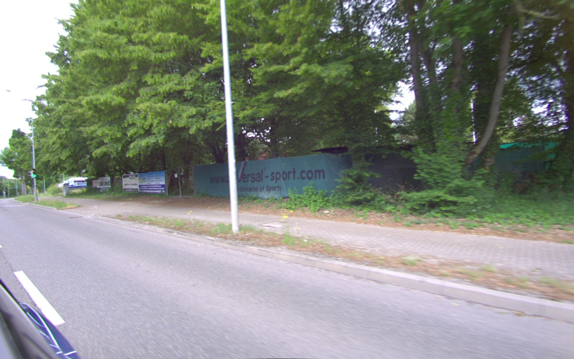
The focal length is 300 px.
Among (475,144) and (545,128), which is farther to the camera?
(545,128)

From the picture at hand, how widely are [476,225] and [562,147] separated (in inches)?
297

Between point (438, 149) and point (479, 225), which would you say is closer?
point (479, 225)

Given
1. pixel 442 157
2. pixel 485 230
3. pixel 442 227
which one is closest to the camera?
pixel 485 230

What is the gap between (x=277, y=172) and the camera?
13.6m

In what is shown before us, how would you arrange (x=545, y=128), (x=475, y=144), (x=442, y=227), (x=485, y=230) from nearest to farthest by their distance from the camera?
1. (x=485, y=230)
2. (x=442, y=227)
3. (x=475, y=144)
4. (x=545, y=128)

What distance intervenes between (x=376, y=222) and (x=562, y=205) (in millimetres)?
5481

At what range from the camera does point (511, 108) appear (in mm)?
9798

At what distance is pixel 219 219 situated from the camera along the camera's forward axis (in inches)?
410

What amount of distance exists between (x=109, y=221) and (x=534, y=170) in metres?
17.9

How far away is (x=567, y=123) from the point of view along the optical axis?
1063 cm

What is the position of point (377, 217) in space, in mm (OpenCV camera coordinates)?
(2853, 1124, 8939)

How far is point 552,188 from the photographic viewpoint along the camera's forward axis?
418 inches

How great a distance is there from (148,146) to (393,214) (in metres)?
9.55

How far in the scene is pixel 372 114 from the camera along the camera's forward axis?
9914mm

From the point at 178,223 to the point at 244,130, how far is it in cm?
593

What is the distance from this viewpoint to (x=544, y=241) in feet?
18.4

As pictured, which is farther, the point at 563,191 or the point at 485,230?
the point at 563,191

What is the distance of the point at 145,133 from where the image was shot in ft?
40.2

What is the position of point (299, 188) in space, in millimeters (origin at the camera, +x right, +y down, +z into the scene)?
(723, 413, 12605)

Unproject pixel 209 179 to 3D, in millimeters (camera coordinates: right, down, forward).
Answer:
(-4297, 48, 17481)

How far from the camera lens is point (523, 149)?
13142 mm

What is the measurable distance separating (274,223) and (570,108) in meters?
11.2
